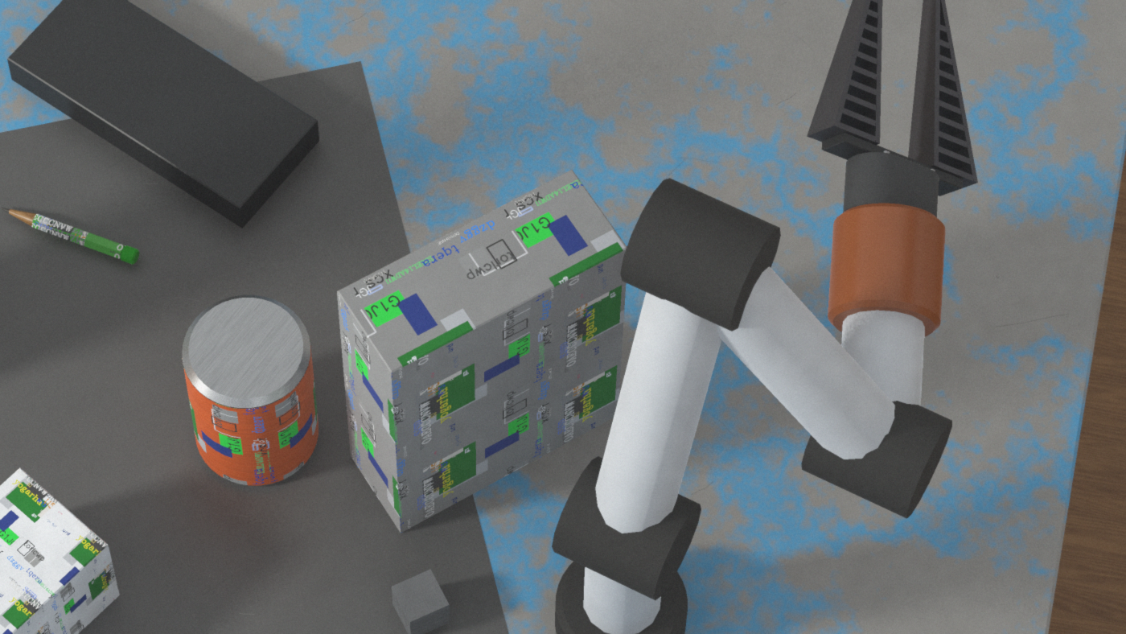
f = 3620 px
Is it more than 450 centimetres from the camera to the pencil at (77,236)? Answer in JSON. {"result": false}
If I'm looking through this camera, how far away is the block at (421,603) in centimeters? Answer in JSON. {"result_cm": 210}
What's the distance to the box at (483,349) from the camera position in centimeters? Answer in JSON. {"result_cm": 201}
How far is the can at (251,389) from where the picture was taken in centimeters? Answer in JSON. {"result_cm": 207}
